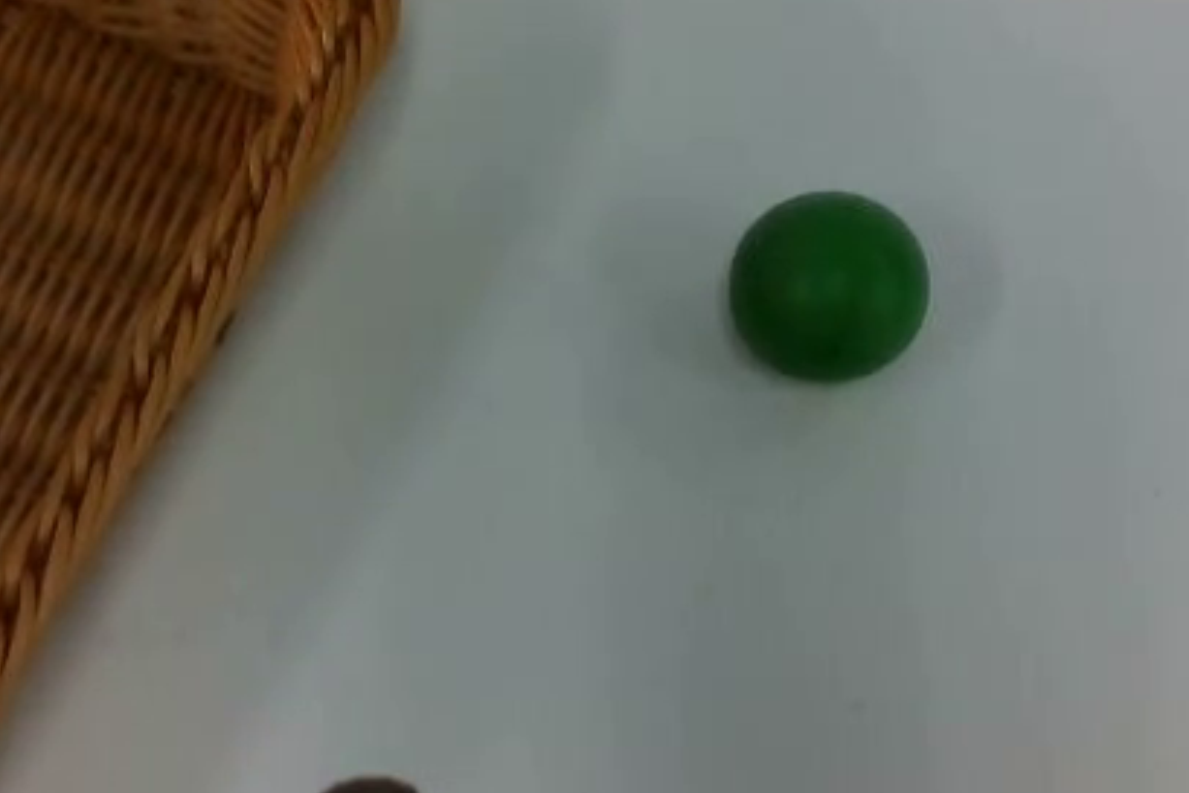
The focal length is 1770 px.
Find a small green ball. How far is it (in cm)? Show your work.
Location: (829, 286)
Edge pixels: (728, 287), (928, 287)
Span in pixels = 928 - 728 = 200 px
Actual span ≈ 4.3 cm
Distance from the camera = focal length × actual span / span in pixels = 1770 × 4.3 / 200 = 38.1 cm
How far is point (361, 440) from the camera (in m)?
0.408
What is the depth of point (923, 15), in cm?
44.5
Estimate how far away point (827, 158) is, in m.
0.431
